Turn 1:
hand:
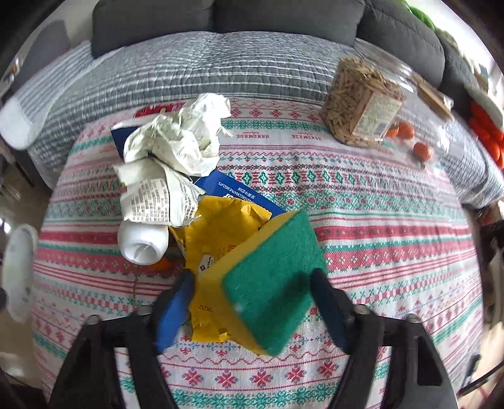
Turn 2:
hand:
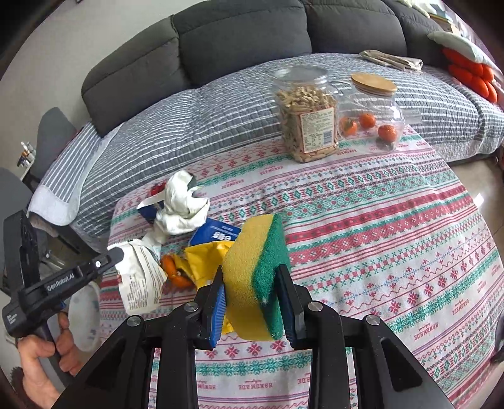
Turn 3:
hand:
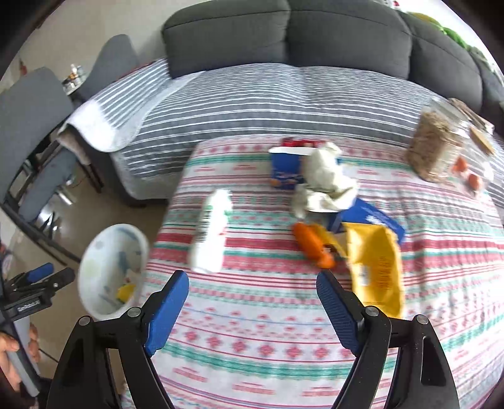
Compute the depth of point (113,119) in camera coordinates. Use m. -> 0.447
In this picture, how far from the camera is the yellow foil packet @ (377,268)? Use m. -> 0.177
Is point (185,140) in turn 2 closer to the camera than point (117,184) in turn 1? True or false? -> false
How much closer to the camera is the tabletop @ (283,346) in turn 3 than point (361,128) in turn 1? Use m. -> 0.040
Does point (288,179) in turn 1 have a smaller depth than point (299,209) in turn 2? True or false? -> true
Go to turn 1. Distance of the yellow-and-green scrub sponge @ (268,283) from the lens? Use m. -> 0.093
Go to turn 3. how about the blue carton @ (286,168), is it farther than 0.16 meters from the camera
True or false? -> true
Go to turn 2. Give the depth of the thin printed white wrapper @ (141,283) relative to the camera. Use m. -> 0.199
